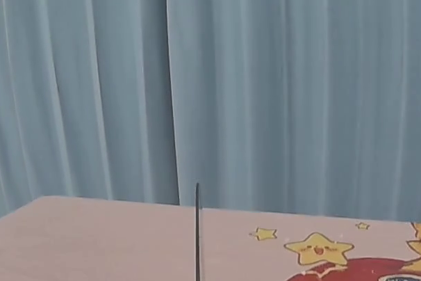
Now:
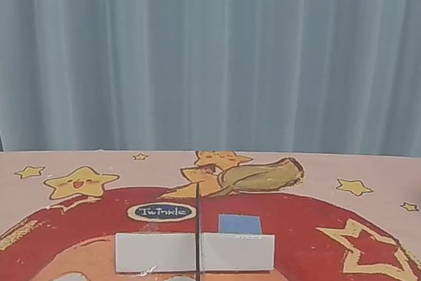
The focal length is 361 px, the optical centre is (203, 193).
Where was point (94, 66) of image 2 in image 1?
[272, 124]
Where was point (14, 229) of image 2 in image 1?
out of view
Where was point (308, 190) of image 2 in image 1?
out of view
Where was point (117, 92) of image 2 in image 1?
[292, 149]
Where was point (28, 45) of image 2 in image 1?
[210, 101]
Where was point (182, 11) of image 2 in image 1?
[360, 75]
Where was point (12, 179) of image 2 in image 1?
[251, 240]
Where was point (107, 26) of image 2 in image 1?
[286, 86]
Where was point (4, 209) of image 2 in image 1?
[259, 270]
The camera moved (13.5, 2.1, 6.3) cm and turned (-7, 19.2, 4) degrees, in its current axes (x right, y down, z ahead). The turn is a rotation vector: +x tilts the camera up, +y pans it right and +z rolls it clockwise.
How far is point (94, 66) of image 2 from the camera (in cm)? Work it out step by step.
Same point in image 1: (272, 124)
Lens distortion: too large to triangulate
Depth ≈ 91.5 cm
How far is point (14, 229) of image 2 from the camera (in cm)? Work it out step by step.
Same point in image 1: out of view, so can't triangulate
Depth ≈ 31.1 cm
